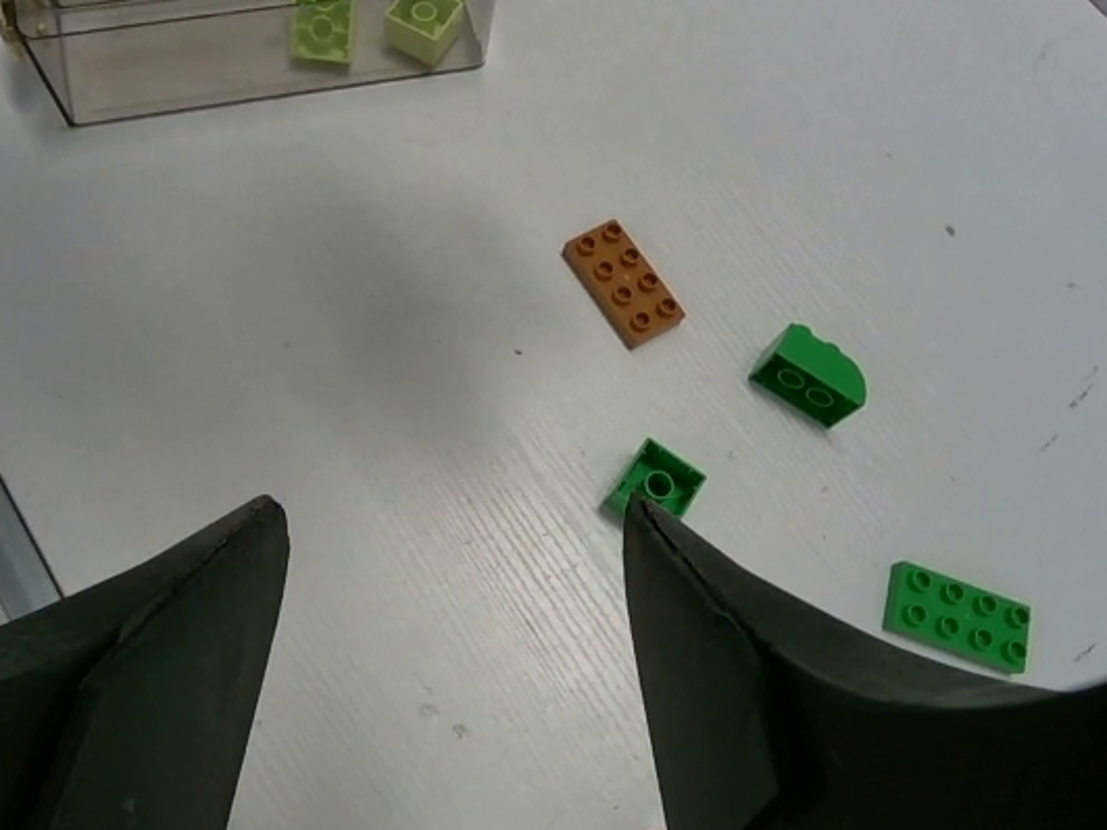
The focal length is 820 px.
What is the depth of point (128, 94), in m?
0.408
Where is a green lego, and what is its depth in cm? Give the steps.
Position in the image: (957, 618)
Endpoints: (889, 593), (1026, 642)
Size in pixels = √((1026 - 889)² + (642 - 593)²) = 145 px
Real size ≈ 6.4 cm
Depth = focal length · real size / size in pixels = 820 · 6.4 / 145 = 36.2 cm
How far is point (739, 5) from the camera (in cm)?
49.2
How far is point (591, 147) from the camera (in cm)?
44.5
